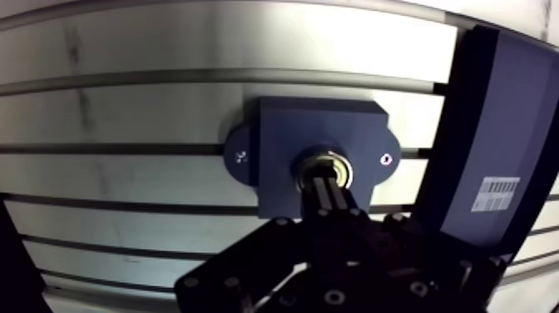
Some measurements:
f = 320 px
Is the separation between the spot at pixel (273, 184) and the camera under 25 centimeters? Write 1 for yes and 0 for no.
1
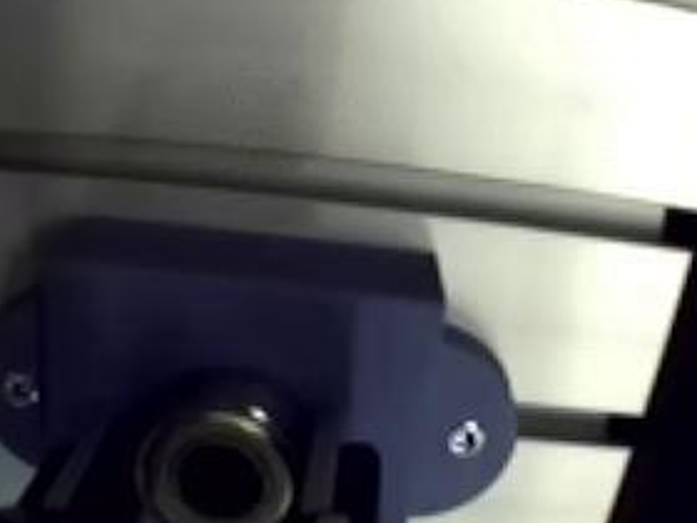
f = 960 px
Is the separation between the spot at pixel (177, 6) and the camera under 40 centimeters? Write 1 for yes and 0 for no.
1
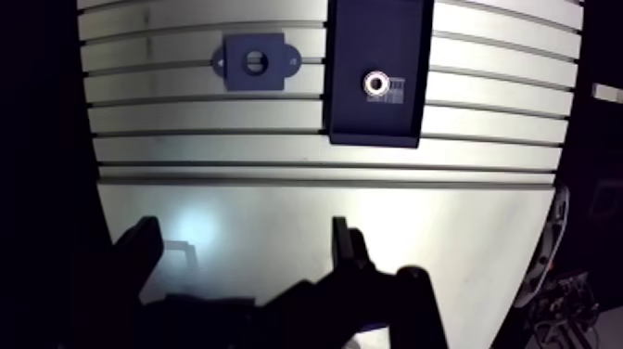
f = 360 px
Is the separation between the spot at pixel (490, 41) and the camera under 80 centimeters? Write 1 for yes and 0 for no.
1
